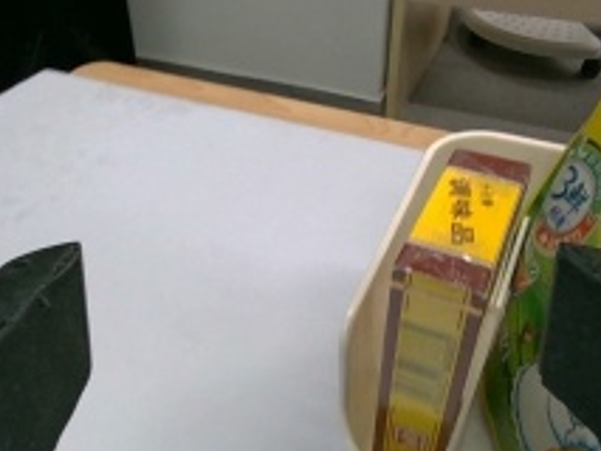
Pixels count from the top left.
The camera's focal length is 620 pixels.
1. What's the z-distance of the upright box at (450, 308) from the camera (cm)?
Around 15.4 centimeters.
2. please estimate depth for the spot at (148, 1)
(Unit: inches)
Around 62.6 inches.
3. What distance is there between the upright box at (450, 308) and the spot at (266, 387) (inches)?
Straight line: 5.5 inches.
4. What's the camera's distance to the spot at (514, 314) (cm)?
Depth: 23.0 centimeters.
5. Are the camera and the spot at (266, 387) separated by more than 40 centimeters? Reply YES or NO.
NO.
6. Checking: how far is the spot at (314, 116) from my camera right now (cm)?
Somewhere near 47.7 centimeters.
